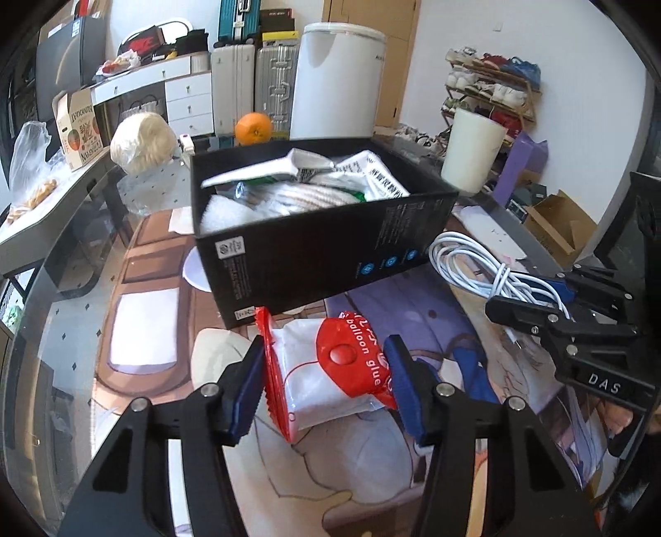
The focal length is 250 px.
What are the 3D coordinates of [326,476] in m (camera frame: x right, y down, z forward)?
(-0.001, 0.101, 0.098)

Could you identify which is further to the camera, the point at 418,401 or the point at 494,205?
the point at 494,205

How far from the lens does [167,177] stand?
11.47 inches

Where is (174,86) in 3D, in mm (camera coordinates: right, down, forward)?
(-1052, -1284, 1123)

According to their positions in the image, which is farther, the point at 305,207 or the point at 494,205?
the point at 494,205

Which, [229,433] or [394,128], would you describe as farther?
[394,128]

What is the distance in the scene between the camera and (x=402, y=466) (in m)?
0.10

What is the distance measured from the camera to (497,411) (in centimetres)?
6.3

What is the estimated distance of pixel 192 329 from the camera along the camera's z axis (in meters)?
0.15

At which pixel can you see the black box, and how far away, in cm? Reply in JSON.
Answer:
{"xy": [314, 247], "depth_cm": 13.5}

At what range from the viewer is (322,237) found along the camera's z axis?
0.13 m

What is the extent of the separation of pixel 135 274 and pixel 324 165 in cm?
17.9

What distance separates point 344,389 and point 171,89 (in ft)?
6.55

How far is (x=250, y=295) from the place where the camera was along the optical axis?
13.9cm

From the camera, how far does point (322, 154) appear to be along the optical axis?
214 millimetres

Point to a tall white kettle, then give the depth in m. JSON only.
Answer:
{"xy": [337, 83], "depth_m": 0.287}

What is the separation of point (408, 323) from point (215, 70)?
6.193 ft

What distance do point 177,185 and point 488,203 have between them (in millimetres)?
464

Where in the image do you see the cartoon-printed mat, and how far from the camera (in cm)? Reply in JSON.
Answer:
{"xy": [362, 449], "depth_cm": 10.9}

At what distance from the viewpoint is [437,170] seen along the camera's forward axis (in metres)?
0.41
